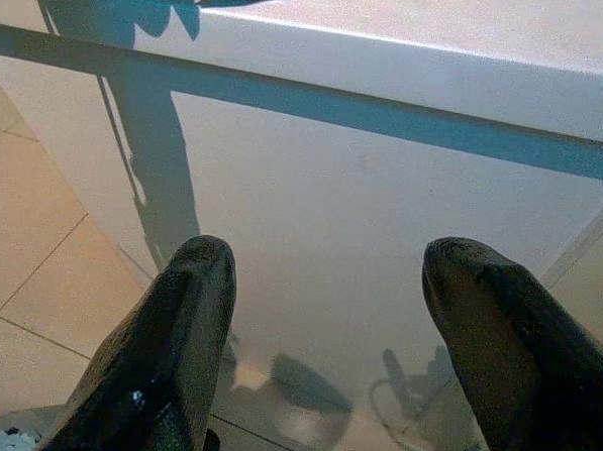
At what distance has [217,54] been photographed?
261 mm

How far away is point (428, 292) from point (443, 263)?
1.3cm

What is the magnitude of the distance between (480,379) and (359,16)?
0.676 ft

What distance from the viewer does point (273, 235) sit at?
1.395ft

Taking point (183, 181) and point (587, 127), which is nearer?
point (587, 127)

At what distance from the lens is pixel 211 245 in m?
0.098

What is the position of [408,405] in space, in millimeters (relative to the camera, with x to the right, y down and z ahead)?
(173, 291, 663)

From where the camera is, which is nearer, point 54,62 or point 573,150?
point 573,150

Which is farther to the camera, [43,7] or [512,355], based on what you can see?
[43,7]

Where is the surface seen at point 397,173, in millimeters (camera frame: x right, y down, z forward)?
(68, -37, 291)

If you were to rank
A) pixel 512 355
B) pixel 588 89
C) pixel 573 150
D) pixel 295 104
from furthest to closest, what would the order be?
1. pixel 295 104
2. pixel 573 150
3. pixel 588 89
4. pixel 512 355

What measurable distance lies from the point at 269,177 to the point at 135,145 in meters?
0.152

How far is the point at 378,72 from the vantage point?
0.225 metres

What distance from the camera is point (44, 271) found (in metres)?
1.013

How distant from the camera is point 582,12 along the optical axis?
218 millimetres

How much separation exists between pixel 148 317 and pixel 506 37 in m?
0.219

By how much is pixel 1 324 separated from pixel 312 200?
0.951 meters

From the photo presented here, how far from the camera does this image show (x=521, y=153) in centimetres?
24.2

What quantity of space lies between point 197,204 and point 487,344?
399 mm

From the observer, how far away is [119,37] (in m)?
0.284

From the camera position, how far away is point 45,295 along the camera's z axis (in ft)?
3.203

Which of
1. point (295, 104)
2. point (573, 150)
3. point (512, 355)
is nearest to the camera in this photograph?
point (512, 355)

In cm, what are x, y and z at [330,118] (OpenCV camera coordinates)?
(2.0, -7.3, 27.7)
